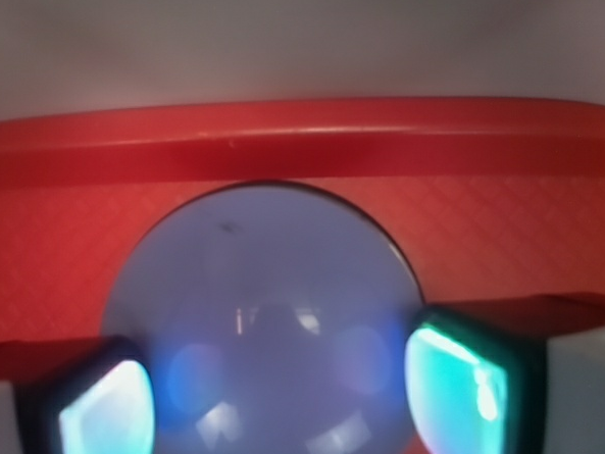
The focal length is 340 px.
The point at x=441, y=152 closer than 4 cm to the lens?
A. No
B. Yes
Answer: A.
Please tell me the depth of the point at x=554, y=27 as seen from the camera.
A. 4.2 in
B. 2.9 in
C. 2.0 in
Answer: B.
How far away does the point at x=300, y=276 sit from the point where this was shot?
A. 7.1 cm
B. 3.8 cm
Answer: A.
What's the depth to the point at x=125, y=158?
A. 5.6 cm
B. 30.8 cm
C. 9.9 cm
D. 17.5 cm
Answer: C.
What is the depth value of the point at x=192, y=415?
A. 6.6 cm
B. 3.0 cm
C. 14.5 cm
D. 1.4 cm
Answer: A.
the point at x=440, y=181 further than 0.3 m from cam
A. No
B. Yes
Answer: A.
